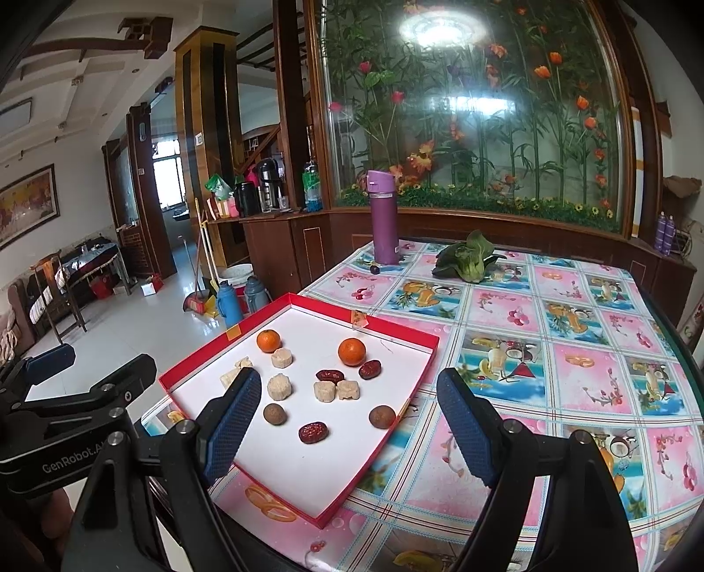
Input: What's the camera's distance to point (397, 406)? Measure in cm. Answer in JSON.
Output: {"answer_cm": 27}
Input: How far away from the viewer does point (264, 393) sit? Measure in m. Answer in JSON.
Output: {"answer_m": 0.29}
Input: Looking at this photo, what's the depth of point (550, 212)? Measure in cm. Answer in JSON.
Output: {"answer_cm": 107}
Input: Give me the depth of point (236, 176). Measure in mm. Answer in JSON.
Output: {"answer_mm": 1962}
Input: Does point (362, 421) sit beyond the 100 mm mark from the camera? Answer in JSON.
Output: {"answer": true}
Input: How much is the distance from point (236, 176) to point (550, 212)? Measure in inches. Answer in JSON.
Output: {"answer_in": 89}
